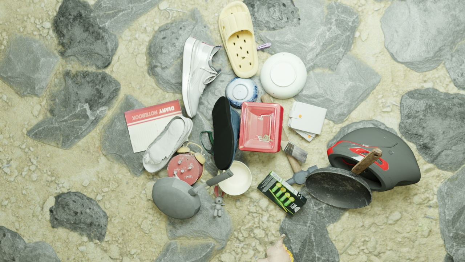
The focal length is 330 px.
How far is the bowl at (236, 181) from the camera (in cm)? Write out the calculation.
Edges: (246, 165), (226, 194)
True span parallel to the image plane ≈ 11.7 cm
Span in the image = √((246 - 226)² + (194 - 165)²) = 35 px
Depth = focal length · true span / span in the image = 330 · 11.7 / 35 = 110.3 cm
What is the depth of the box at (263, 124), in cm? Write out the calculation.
Edges: (260, 102), (260, 152)
True span parallel to the image plane ≈ 15.8 cm
Span in the image = 152 - 102 = 50 px
Depth = focal length · true span / span in the image = 330 · 15.8 / 50 = 104.3 cm
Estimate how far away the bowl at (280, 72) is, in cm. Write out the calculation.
Edges: (260, 75), (306, 75)
True span parallel to the image plane ≈ 15.0 cm
Span in the image = 306 - 260 = 46 px
Depth = focal length · true span / span in the image = 330 · 15.0 / 46 = 107.6 cm
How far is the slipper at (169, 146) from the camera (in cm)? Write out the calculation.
Edges: (190, 118), (146, 170)
True span parallel to the image plane ≈ 23.0 cm
Span in the image = √((190 - 146)² + (170 - 118)²) = 68 px
Depth = focal length · true span / span in the image = 330 · 23.0 / 68 = 111.6 cm
